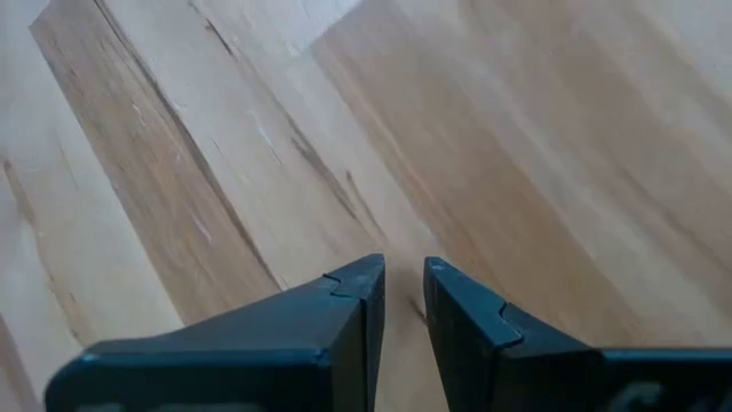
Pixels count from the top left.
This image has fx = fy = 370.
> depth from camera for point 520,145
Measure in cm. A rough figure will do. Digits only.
11
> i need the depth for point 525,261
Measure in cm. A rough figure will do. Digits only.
11
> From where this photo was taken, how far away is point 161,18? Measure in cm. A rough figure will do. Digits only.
15
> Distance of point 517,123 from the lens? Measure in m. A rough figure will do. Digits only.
0.11
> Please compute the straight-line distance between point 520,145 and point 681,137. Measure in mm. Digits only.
39
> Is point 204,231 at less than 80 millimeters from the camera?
No
